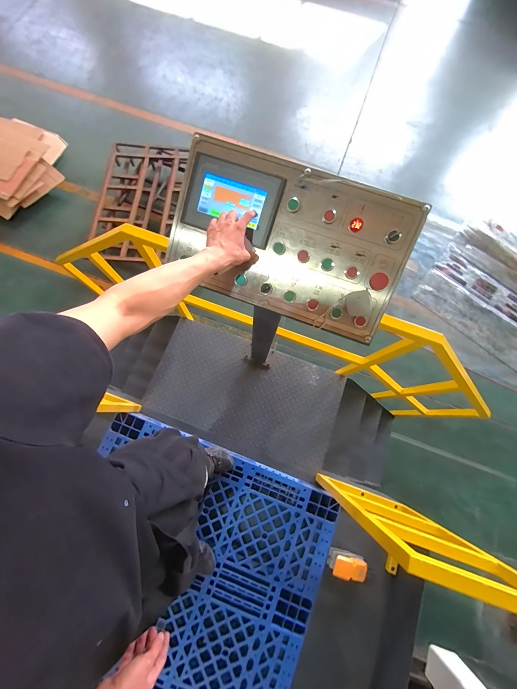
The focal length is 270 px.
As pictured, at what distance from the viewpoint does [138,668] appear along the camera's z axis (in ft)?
1.66

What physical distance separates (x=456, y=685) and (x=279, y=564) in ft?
2.56

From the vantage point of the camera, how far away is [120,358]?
2262mm

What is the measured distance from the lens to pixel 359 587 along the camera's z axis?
1563 mm

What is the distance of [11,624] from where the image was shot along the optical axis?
0.595ft

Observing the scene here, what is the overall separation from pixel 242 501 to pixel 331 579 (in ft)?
2.50

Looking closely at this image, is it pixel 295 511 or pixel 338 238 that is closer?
pixel 338 238

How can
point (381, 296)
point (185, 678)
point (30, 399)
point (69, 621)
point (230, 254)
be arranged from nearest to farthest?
1. point (30, 399)
2. point (69, 621)
3. point (230, 254)
4. point (381, 296)
5. point (185, 678)

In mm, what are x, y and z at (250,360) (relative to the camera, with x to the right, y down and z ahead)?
(-56, 104, 1791)

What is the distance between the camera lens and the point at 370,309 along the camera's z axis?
63.4cm

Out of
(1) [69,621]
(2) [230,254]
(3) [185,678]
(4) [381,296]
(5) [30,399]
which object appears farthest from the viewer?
(3) [185,678]

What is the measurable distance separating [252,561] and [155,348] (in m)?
1.51

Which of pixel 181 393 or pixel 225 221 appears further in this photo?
pixel 181 393

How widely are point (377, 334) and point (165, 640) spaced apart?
2150mm

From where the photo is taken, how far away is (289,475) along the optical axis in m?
1.62

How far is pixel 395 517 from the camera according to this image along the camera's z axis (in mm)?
1245

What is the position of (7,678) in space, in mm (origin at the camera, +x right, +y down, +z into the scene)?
(-165, 219, 178)

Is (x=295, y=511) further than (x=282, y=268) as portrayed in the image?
Yes

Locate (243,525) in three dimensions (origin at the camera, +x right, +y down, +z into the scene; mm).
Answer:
(-80, 960, 1441)

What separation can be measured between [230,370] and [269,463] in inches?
24.36

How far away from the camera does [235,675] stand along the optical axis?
51.74 inches

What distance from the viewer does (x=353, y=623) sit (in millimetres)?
1516

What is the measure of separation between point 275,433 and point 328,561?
0.74 meters
